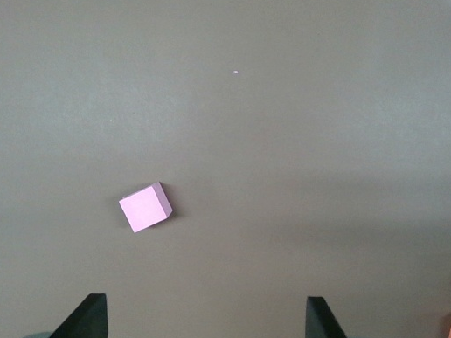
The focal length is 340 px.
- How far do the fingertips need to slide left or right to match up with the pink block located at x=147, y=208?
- My estimate is 0.124 m to the left.
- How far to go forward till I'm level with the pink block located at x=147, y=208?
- Estimated 0.397 m.
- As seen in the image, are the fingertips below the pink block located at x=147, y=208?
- Yes.
